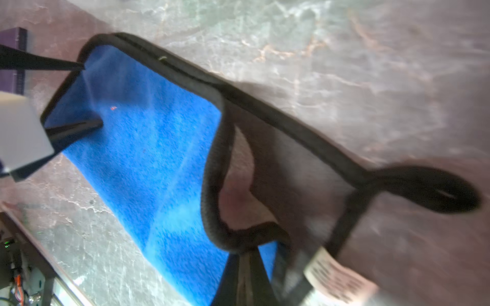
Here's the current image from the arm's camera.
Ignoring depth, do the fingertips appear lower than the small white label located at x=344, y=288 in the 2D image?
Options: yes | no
no
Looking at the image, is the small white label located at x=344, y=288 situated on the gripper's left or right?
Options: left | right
right
